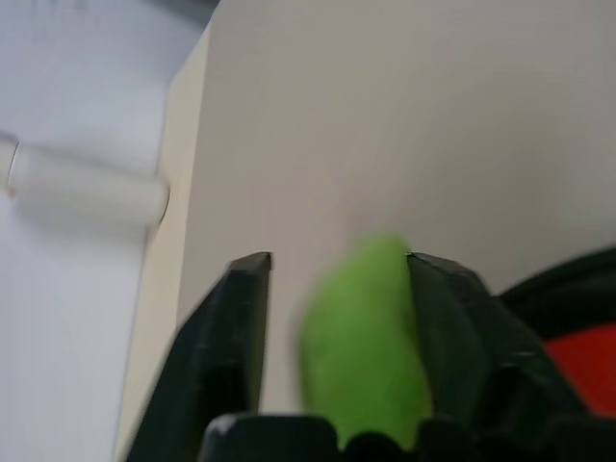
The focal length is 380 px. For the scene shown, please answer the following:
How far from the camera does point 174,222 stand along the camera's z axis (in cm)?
48.5

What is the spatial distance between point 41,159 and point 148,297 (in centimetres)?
23.1

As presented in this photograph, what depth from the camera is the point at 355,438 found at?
0.064m

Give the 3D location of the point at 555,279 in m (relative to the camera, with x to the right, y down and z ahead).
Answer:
(0.069, 0.013, 0.105)

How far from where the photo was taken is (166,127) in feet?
2.126

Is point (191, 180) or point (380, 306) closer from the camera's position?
point (380, 306)

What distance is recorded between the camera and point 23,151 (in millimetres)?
492

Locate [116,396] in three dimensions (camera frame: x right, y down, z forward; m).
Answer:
(-0.258, 0.222, 0.510)

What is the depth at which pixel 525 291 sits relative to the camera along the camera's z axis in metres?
0.108

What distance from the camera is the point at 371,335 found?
0.308 feet

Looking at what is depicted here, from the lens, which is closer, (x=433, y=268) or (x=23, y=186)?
(x=433, y=268)

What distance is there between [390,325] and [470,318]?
0.089ft

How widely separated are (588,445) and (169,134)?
639mm

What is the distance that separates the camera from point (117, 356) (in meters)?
0.525

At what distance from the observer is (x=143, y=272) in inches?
21.93

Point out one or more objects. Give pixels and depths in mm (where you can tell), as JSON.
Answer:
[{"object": "white bottle", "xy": [86, 188]}, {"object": "small green tag", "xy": [365, 332], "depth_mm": 95}]

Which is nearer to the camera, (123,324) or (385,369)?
(385,369)
